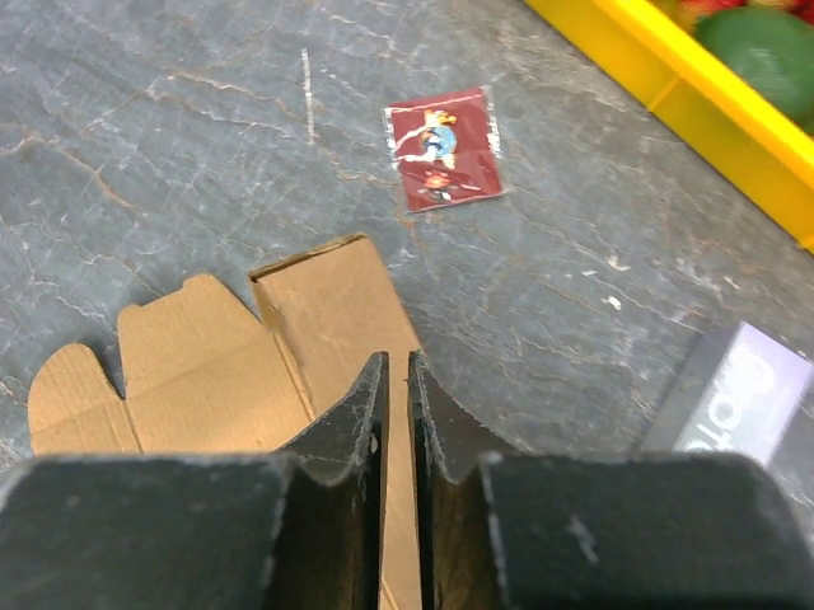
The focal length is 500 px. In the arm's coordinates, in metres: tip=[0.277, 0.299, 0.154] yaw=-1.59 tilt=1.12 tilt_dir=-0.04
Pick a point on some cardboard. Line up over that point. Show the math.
Cardboard: pixel (219, 380)
Going straight down, the gripper lands at: (394, 380)
Error right in the picture ≈ -0.097 m
Error up in the picture ≈ 0.008 m
Picture right, in the arm's axes = (cos(yaw), sin(yaw)) = (cos(-1.59), sin(-1.59)) = (-0.019, -1.000)
Picture up, in the arm's axes = (-sin(yaw), cos(yaw)) = (1.000, -0.019)
Move = error right · picture right + error up · picture up = -0.097 · (-0.019, -1.000) + 0.008 · (1.000, -0.019) = (0.010, 0.097) m
Goal = tip + move = (0.277, 0.299) + (0.010, 0.097) = (0.287, 0.396) m
Distance to move = √(0.010² + 0.097²) = 0.098 m
Lined up before the move (within 0.02 m)? 0.098 ≥ 0.02, so no
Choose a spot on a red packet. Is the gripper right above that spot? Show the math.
Red packet: pixel (445, 140)
Going straight down, the gripper lands at: (394, 380)
Error right in the picture ≈ 0.034 m
Error up in the picture ≈ 0.153 m
Picture right, in the arm's axes = (cos(yaw), sin(yaw)) = (cos(-1.59), sin(-1.59)) = (-0.019, -1.000)
Picture up, in the arm's axes = (-sin(yaw), cos(yaw)) = (1.000, -0.019)
Move = error right · picture right + error up · picture up = 0.034 · (-0.019, -1.000) + 0.153 · (1.000, -0.019) = (0.152, -0.037) m
Goal = tip + move = (0.277, 0.299) + (0.152, -0.037) = (0.429, 0.262) m
Distance to move = √(0.152² + (-0.037)²) = 0.156 m
Lined up (within 0.02 m)? 0.156 ≥ 0.02, so no
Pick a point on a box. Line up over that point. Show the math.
Box: pixel (721, 117)
Going straight down, the gripper lands at: (394, 380)
Error right in the picture ≈ 0.186 m
Error up in the picture ≈ 0.149 m
Picture right, in the arm's axes = (cos(yaw), sin(yaw)) = (cos(-1.59), sin(-1.59)) = (-0.019, -1.000)
Picture up, in the arm's axes = (-sin(yaw), cos(yaw)) = (1.000, -0.019)
Move = error right · picture right + error up · picture up = 0.186 · (-0.019, -1.000) + 0.149 · (1.000, -0.019) = (0.145, -0.189) m
Goal = tip + move = (0.277, 0.299) + (0.145, -0.189) = (0.422, 0.110) m
Distance to move = √(0.145² + (-0.189)²) = 0.238 m
Lined up before the move (within 0.02 m)? 0.238 ≥ 0.02, so no
